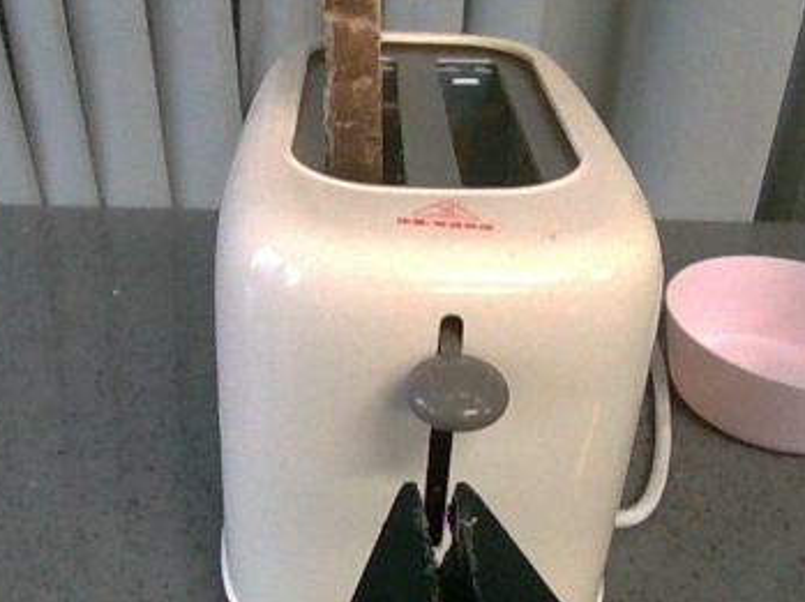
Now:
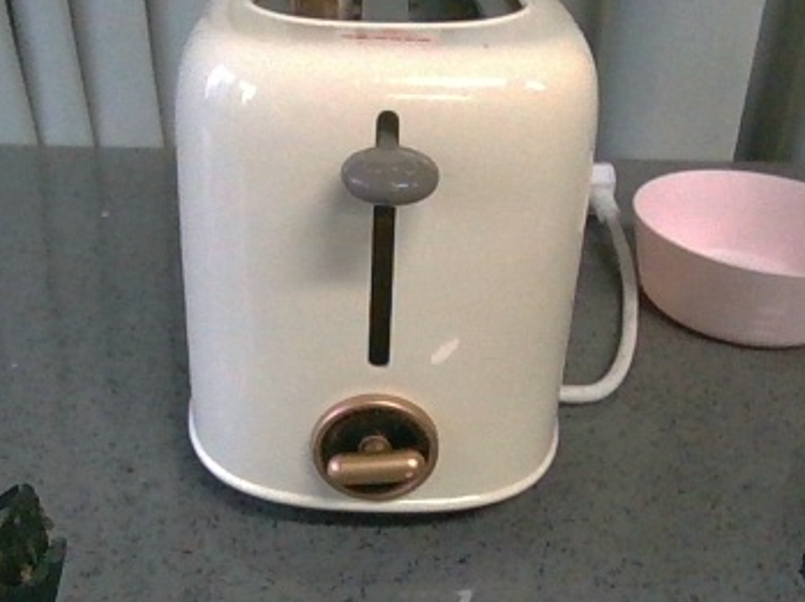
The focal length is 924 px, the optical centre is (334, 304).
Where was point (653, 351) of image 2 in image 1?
[688, 461]
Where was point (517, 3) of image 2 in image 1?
[567, 144]
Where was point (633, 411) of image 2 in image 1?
[672, 535]
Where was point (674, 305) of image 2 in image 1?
[707, 406]
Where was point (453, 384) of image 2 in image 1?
hidden
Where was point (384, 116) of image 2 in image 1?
[447, 320]
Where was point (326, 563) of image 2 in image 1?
out of view
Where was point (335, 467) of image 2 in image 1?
out of view
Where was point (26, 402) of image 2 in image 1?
[48, 530]
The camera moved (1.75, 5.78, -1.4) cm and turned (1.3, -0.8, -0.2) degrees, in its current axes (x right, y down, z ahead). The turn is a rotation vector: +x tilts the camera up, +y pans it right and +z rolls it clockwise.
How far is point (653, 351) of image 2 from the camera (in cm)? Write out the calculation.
Same point in image 1: (688, 461)
Lens distortion: small
With the camera's turn undone = (688, 461) rotated by (-1.3, 0.8, 0.2) degrees = (704, 485)
Parallax in y = 485 - 351 = 134 px
Pixels from centre = 485 - 304 = 181 px
Depth = (focal length · move down - pixels from centre · move ahead) / parallax = (924 · 5.78 - 181 · (-1.4)) / 134 = (5340.72 - (-253.4)) / 134 = 5594.12 / 134 = 41.7 cm
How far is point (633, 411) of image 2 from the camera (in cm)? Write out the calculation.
Same point in image 1: (672, 535)
Lens distortion: small
With the camera's turn undone = (672, 535) rotated by (-1.3, 0.8, 0.2) degrees = (688, 560)
Parallax in y = 560 - 411 = 149 px
Pixels from centre = 560 - 304 = 256 px
Depth = (focal length · move down - pixels from centre · move ahead) / parallax = (924 · 5.78 - 256 · (-1.4)) / 149 = (5340.72 - (-358.4)) / 149 = 5699.12 / 149 = 38.2 cm
